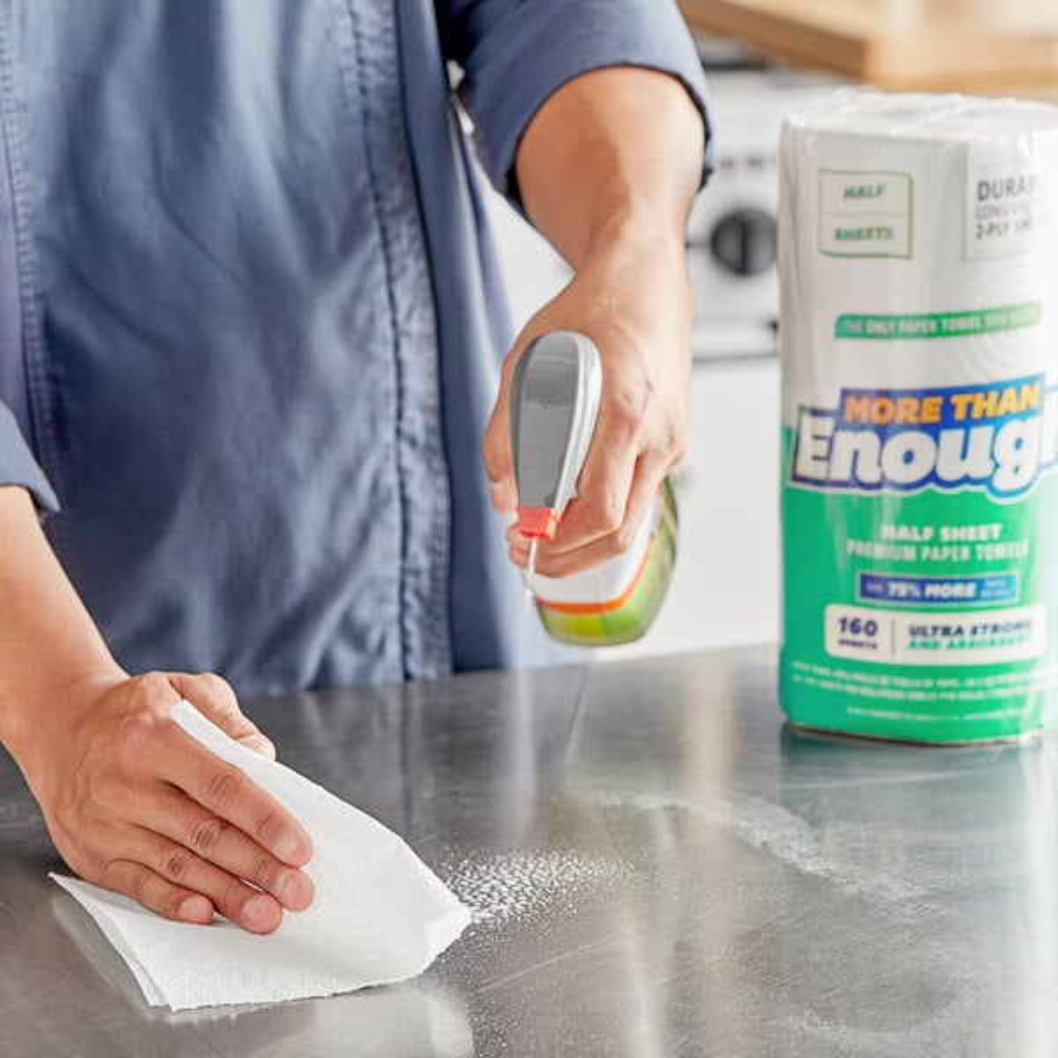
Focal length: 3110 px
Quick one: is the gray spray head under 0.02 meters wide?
no
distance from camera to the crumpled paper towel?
around 1.37 meters
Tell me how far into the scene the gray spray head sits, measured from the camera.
around 1.45 meters
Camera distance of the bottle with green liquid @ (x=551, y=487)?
around 1.46 meters
